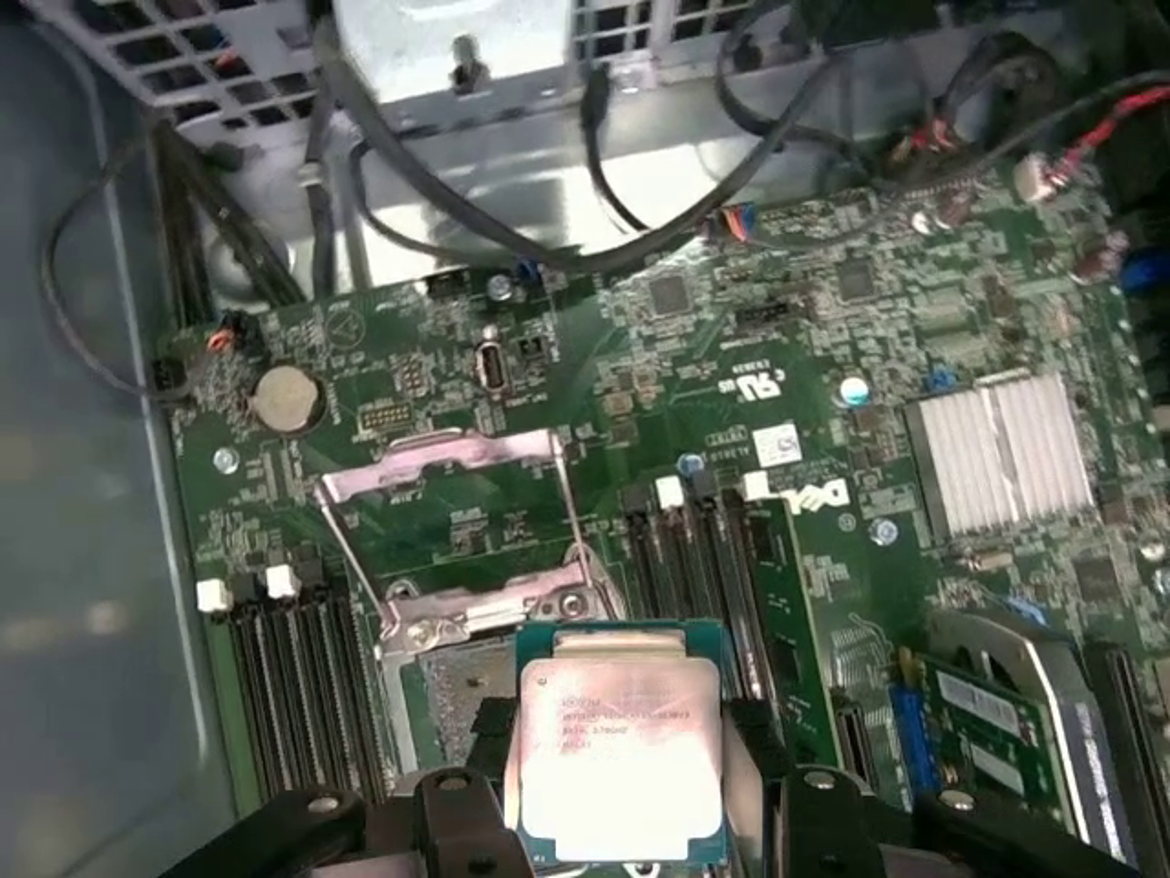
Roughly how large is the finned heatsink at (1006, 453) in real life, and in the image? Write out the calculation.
Actual span ≈ 4.6 cm
Endpoints: (921, 473), (1076, 438)
Span in pixels = √((1076 - 921)² + (473 - 438)²) = 159 px
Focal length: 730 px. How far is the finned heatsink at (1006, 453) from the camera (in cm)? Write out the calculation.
Distance from the camera = focal length × actual span / span in pixels = 730 × 4.6 / 159 = 21.1 cm
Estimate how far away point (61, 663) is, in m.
0.17
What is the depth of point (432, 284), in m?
0.23
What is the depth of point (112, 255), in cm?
21.8
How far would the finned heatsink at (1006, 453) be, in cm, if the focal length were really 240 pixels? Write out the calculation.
Distance from the camera = focal length × actual span / span in pixels = 240 × 4.6 / 159 = 6.9 cm
